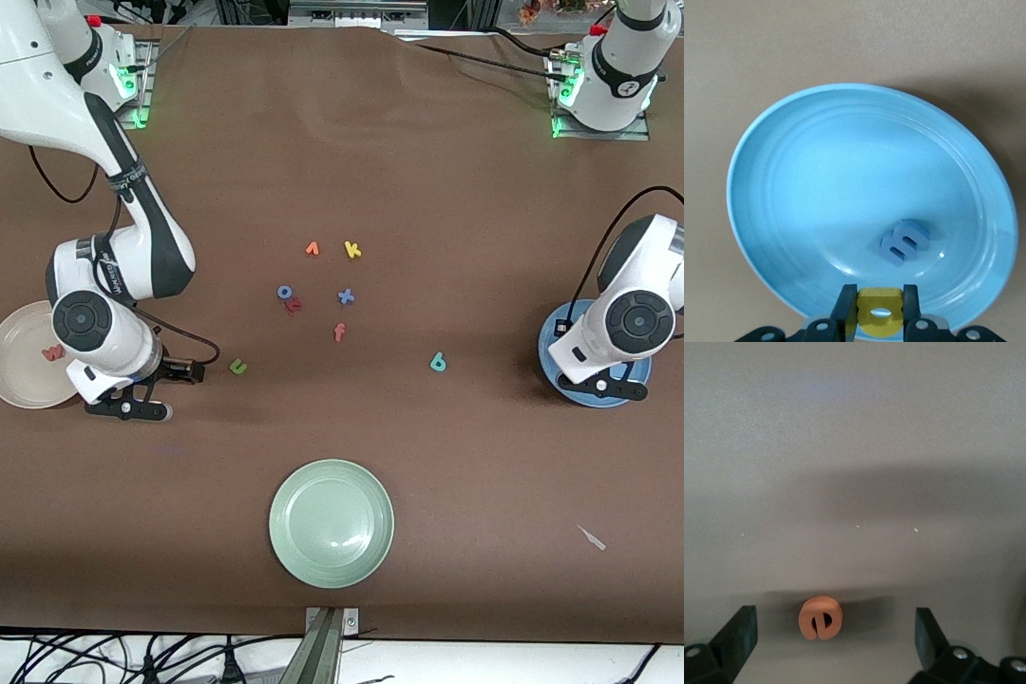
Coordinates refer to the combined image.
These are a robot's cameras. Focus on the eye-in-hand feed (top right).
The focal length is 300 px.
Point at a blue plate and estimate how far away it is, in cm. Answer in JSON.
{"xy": [803, 139], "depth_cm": 19.8}
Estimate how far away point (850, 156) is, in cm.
20.1
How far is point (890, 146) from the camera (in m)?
0.192
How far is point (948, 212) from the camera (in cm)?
20.3
